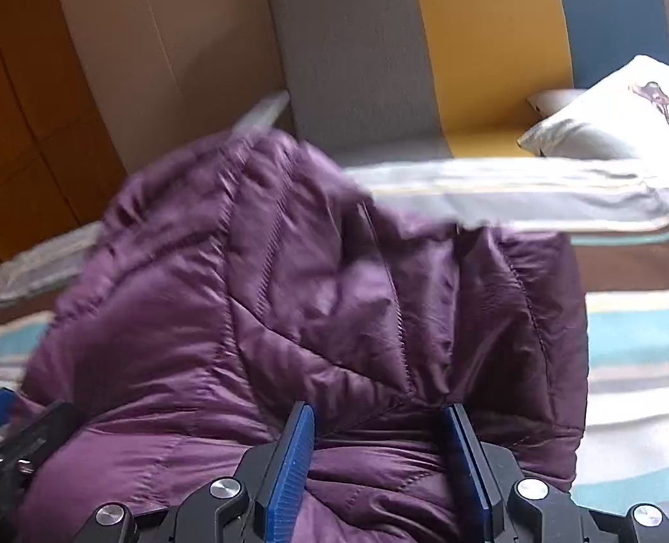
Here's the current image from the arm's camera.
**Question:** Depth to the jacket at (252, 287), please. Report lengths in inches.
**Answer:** 5.6 inches

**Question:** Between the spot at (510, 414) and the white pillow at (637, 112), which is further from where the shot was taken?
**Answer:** the white pillow at (637, 112)

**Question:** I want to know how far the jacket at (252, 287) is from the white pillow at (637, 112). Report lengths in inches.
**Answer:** 28.2 inches

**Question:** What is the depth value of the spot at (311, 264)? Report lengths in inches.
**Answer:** 5.9 inches

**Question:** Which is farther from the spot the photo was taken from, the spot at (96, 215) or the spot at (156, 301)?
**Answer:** the spot at (96, 215)

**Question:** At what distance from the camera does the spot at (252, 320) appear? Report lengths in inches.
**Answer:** 5.3 inches

